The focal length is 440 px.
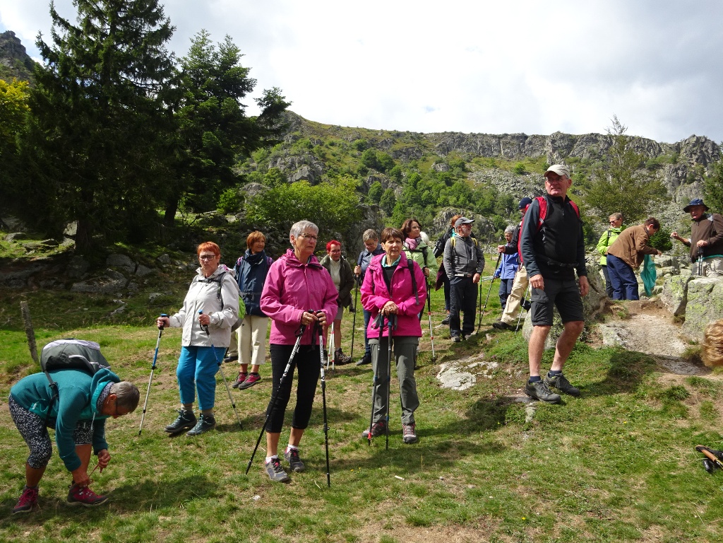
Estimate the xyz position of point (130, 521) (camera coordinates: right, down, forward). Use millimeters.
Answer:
(-2079, 2245, 3912)

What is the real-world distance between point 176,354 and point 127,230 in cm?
1380

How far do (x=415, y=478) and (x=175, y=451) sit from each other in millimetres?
3078

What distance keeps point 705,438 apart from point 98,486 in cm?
642

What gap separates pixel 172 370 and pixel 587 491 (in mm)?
8793

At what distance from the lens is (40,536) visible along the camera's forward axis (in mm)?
3695

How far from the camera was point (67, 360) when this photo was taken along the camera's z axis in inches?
162

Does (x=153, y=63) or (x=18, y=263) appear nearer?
(x=18, y=263)

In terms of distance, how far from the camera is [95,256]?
21.1m

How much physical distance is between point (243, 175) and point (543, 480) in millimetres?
33197

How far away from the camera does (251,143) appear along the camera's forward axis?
3334 centimetres

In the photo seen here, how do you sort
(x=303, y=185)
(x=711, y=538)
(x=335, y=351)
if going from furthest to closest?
(x=303, y=185), (x=335, y=351), (x=711, y=538)

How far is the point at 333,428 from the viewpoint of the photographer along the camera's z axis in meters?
6.14

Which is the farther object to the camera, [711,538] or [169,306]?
[169,306]

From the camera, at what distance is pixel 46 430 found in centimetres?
418

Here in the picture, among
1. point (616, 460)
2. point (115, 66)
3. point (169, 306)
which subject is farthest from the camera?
point (115, 66)

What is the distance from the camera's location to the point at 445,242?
1083cm

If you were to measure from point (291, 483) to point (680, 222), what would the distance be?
57.8m

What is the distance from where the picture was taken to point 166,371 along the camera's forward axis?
9.92 meters

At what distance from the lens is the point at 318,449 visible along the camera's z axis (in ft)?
18.1

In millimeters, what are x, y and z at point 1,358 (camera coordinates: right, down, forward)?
(-9645, 2319, 11664)

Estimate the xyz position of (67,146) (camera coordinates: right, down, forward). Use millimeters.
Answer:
(-13404, -5712, 19828)

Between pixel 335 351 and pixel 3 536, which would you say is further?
pixel 335 351
